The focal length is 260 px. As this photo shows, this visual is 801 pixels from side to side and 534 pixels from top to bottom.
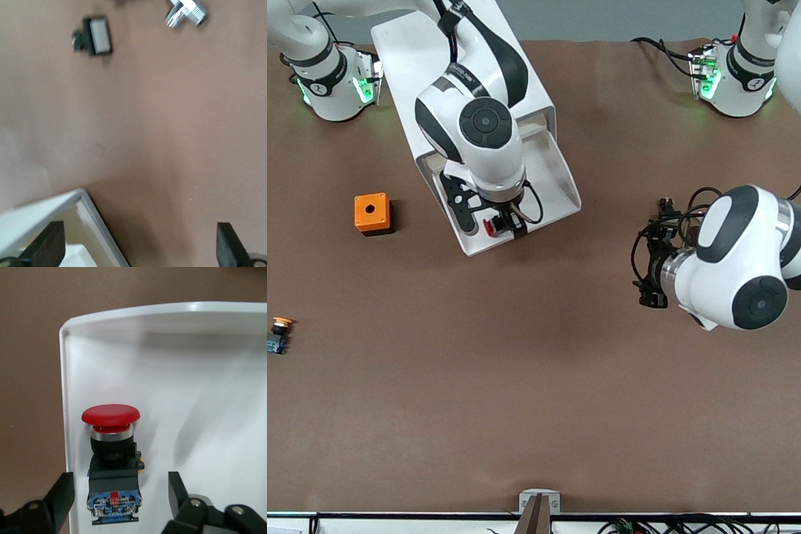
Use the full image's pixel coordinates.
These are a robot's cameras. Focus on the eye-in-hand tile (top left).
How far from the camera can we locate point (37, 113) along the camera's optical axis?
52.2cm

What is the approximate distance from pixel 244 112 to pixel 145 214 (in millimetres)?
250

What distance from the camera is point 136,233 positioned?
18.83 inches

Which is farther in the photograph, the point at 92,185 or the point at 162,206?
the point at 92,185

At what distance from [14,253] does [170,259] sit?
25.1 centimetres

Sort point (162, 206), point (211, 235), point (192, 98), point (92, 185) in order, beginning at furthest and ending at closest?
point (92, 185) → point (162, 206) → point (211, 235) → point (192, 98)

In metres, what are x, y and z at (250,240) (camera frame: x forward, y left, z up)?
(0.346, -0.164, -0.150)

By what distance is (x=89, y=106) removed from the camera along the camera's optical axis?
43.4 cm

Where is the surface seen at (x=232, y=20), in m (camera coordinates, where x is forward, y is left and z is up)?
(0.270, -0.106, 0.121)

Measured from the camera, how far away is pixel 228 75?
11.47 inches

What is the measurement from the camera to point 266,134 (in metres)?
0.288

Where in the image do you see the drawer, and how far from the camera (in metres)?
[89,240], 0.530 metres

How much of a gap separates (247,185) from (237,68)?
0.485 ft

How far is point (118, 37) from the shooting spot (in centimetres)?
35.8

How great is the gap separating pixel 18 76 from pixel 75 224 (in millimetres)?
311

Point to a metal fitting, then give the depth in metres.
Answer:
(184, 9), 0.279 metres

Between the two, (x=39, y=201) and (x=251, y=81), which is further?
(x=39, y=201)

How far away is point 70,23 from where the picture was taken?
39.9 centimetres

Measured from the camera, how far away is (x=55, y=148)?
0.527 meters
